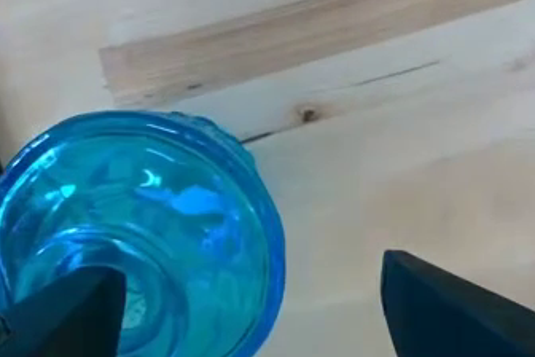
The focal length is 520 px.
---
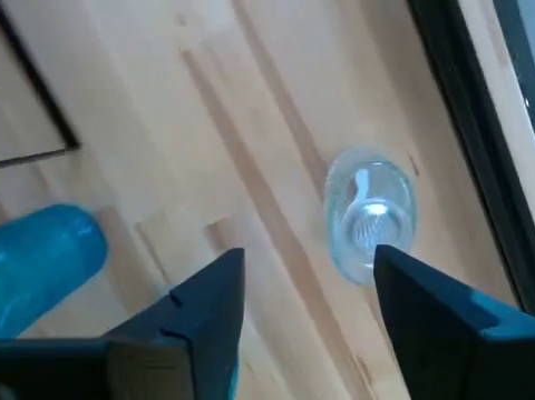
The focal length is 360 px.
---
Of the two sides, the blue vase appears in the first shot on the left.
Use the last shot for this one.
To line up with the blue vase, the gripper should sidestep left.
